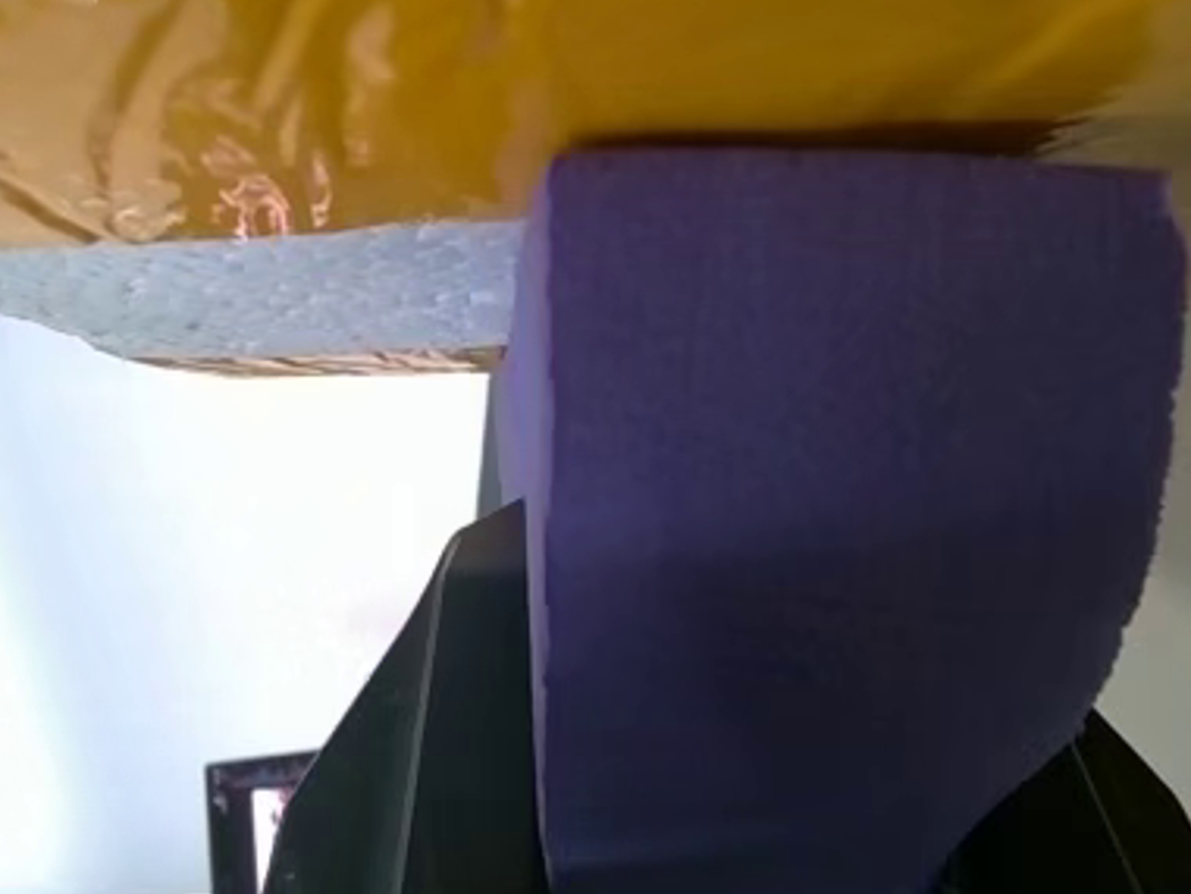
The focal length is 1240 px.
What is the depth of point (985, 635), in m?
0.059
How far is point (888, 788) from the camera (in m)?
0.062
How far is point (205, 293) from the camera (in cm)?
8.0
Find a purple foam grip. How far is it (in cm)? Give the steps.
Position in the image: (838, 559)
Opposite edges: (531, 591), (1139, 591)
Size in the image = 1139 - 531 = 608 px
True size ≈ 2.9 cm
Distance from the camera = focal length · true size / size in the image = 1240 · 2.9 / 608 = 5.9 cm
